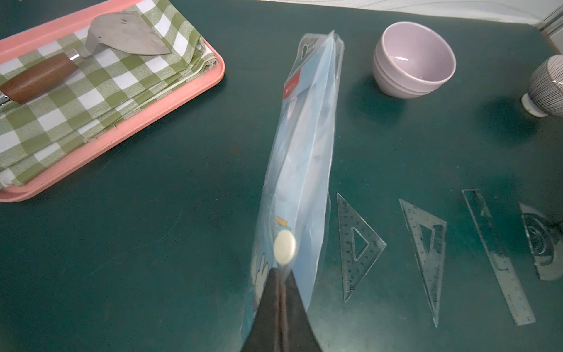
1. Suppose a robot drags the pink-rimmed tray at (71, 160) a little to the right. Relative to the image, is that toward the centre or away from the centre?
toward the centre
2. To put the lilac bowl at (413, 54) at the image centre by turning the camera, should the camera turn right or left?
right
